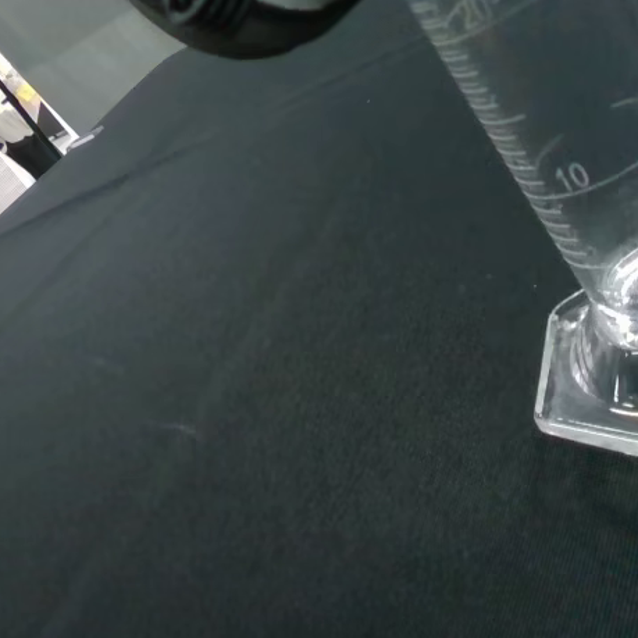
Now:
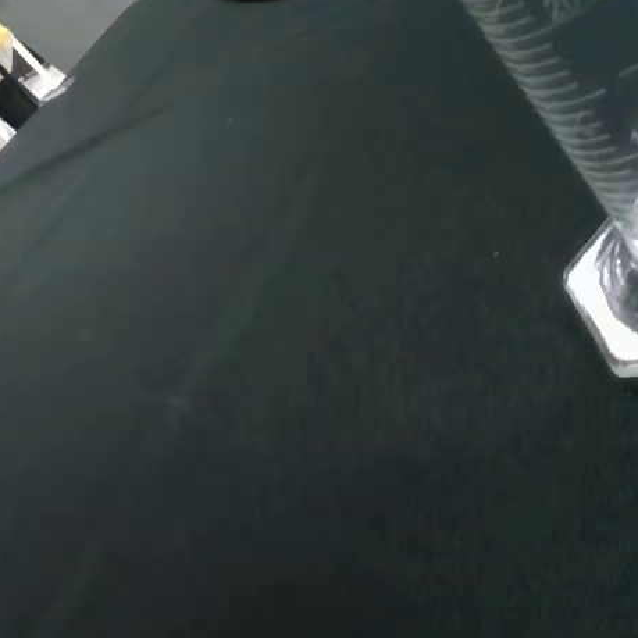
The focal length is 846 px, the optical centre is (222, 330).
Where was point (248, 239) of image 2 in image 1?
[266, 274]
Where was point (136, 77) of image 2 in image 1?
[164, 125]
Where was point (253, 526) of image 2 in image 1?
[256, 558]
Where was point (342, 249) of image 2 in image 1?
[364, 284]
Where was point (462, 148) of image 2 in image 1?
[491, 189]
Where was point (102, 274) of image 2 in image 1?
[115, 306]
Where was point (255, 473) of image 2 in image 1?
[261, 503]
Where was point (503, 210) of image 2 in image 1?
[534, 248]
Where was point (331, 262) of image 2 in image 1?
[352, 296]
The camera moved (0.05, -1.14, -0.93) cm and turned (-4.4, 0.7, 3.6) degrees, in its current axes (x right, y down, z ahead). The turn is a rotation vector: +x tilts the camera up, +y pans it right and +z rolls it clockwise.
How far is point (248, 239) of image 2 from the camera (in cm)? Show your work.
In image 1: (266, 274)
Lens distortion: small
Corrected for the turn = (266, 274) rotated by (4.4, -0.7, -3.6) degrees = (250, 206)
Shift in y = 206 - 239 = -33 px
Pixels from centre = 206 - 330 = -124 px
Depth = (focal length * move down - pixels from centre * move ahead) / shift = (846 * (-1.14) - (-124) * (-0.93)) / (-33) = (-964.44 - 115.32) / (-33) = -1079.76 / (-33) = 32.7 cm
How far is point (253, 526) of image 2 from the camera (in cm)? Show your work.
In image 1: (256, 558)
Lens distortion: small
Corrected for the turn = (256, 558) rotated by (4.4, -0.7, -3.6) degrees = (257, 487)
Shift in y = 487 - 526 = -39 px
Pixels from centre = 487 - 330 = 157 px
Depth = (focal length * move down - pixels from centre * move ahead) / shift = (846 * (-1.14) - 157 * (-0.93)) / (-39) = (-964.44 - (-146.01)) / (-39) = -818.43 / (-39) = 21.0 cm
